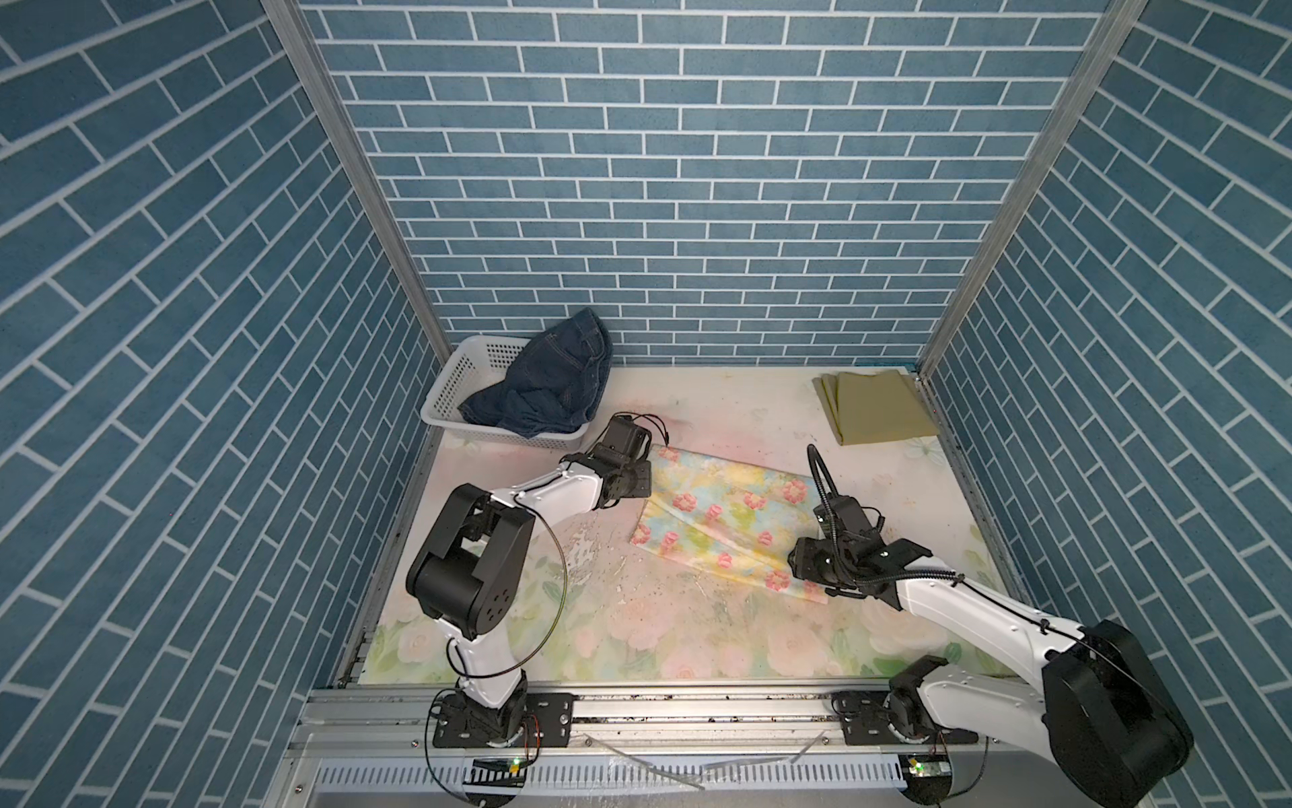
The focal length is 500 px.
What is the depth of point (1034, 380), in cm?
90.9
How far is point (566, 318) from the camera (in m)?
1.158
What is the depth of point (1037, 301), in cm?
90.6
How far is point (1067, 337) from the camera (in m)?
0.836
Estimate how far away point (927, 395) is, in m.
1.257
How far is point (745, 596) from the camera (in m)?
0.881
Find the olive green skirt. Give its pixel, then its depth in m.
(887, 405), 1.132 m
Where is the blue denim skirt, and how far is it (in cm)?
(560, 378), 116.5 cm
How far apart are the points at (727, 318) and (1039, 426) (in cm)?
64.8
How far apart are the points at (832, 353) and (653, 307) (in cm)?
47.6
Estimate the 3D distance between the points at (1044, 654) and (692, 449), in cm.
71.5
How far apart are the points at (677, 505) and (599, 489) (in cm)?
31.7
